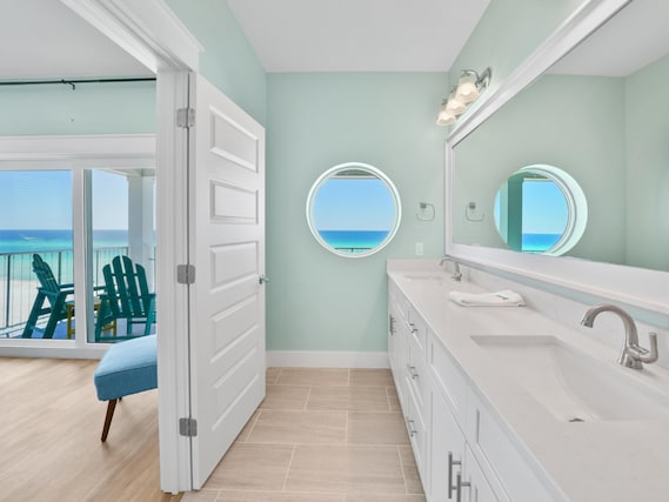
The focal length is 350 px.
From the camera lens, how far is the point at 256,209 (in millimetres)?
2426

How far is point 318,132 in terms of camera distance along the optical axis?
3.11 meters

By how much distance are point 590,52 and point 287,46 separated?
7.14 feet

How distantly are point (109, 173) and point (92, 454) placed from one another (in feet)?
8.50

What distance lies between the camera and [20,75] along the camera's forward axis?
322 cm

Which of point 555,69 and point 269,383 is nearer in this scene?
point 555,69

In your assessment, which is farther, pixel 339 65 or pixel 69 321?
pixel 69 321

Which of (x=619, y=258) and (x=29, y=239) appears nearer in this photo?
(x=619, y=258)

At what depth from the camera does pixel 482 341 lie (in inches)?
47.9

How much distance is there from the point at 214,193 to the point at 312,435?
1543 mm

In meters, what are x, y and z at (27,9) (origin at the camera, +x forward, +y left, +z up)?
(2.25, 1.92, 1.51)

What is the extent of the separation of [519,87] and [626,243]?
40.5 inches

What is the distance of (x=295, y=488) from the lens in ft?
5.61

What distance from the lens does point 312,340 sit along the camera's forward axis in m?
3.17

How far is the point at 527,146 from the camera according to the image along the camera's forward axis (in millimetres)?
1616

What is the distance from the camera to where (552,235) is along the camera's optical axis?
1463 mm

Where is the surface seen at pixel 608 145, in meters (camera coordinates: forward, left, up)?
(1.11, -0.91, 0.35)

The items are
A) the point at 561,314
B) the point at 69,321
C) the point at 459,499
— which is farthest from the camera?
the point at 69,321

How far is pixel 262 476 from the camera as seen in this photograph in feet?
5.89

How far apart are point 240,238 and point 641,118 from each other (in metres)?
1.91

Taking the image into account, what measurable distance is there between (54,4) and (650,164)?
3123mm

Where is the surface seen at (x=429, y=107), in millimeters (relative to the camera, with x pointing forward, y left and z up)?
(3035, -846, 1269)

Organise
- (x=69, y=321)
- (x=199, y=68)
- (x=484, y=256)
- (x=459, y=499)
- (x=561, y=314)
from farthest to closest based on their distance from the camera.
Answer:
1. (x=69, y=321)
2. (x=484, y=256)
3. (x=199, y=68)
4. (x=561, y=314)
5. (x=459, y=499)
